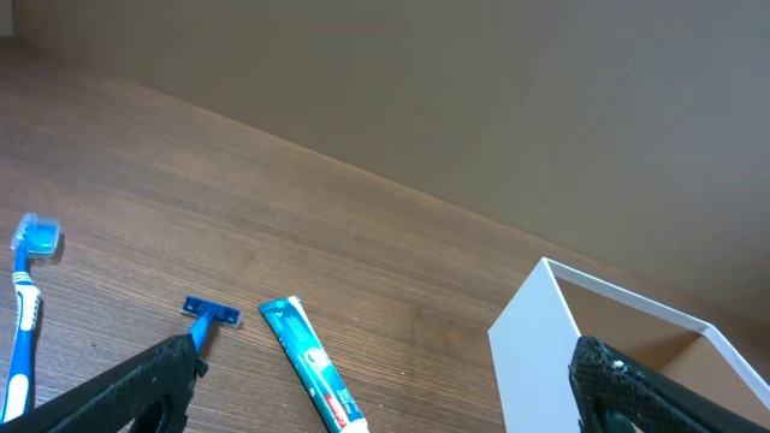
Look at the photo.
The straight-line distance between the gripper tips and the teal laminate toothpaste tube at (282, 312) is 231 millimeters.
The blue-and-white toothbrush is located 310 millimeters from the end effector's fingertips.
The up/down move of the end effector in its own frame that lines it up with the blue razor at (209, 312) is 111 millimeters down.
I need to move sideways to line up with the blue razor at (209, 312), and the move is 125 millimeters to the left.
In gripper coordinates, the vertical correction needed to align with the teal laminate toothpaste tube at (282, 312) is 130 millimeters down.
